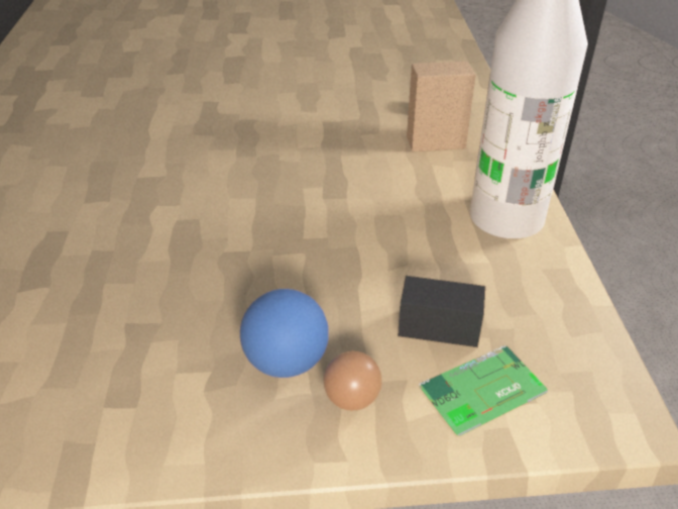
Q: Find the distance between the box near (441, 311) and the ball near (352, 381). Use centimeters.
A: The real-world distance between the box near (441, 311) and the ball near (352, 381) is approximately 9.9 cm.
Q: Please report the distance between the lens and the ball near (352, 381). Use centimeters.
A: The image puts the ball near (352, 381) at a depth of 47.7 cm.
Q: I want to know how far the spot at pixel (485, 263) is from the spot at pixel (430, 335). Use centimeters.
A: A string stretched from the spot at pixel (485, 263) to the spot at pixel (430, 335) would measure 11.7 cm.
